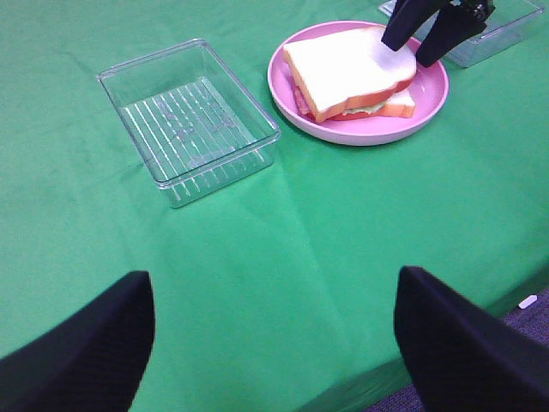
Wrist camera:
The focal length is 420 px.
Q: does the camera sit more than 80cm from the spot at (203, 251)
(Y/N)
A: N
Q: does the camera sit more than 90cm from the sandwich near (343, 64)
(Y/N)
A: N
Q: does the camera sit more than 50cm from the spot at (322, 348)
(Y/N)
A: N
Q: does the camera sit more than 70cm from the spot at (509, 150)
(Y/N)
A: N
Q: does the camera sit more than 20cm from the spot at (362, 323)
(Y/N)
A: Y
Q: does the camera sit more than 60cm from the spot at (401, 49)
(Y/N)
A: N
